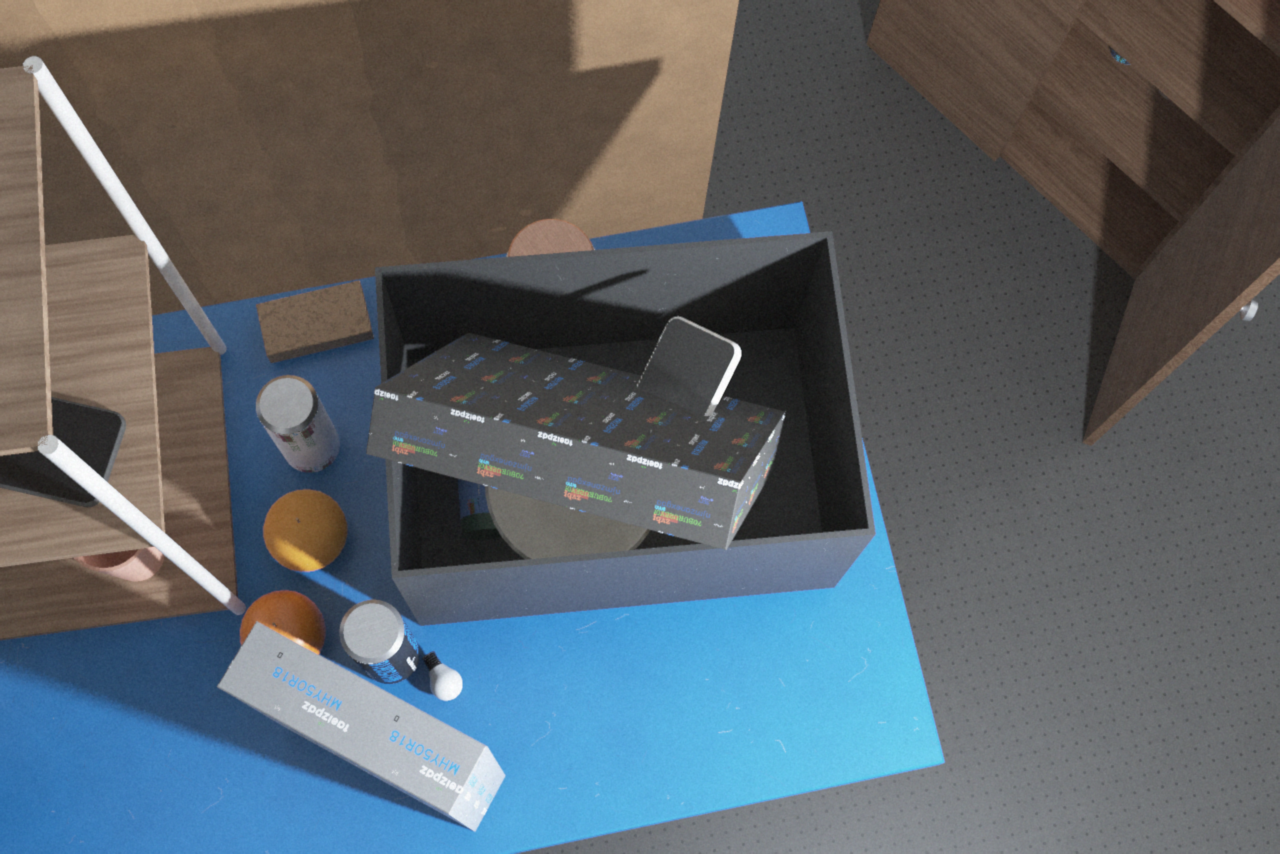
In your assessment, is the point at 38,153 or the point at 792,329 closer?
the point at 38,153

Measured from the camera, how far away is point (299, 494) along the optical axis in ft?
4.633

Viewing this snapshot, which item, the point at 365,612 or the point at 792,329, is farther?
the point at 792,329

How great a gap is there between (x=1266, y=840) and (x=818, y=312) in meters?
1.296

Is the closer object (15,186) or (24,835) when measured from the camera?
(15,186)

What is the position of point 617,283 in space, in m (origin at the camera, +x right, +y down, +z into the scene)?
(-0.020, -0.124, 1.377)

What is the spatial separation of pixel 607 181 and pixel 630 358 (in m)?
0.663

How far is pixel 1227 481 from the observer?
93.64 inches

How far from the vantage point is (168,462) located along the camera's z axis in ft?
4.814

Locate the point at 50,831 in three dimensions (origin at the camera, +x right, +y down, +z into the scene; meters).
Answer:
(-0.511, 0.351, 1.378)

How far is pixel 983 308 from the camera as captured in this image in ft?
8.027

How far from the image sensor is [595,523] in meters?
1.427

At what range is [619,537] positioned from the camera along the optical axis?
4.624ft

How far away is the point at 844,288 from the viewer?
2.449 meters

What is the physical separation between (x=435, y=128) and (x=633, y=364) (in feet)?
1.748

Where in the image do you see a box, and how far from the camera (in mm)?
(314, 321), 1497 mm

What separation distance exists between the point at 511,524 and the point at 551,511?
0.043 m

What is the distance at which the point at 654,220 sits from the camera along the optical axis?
228.0 cm
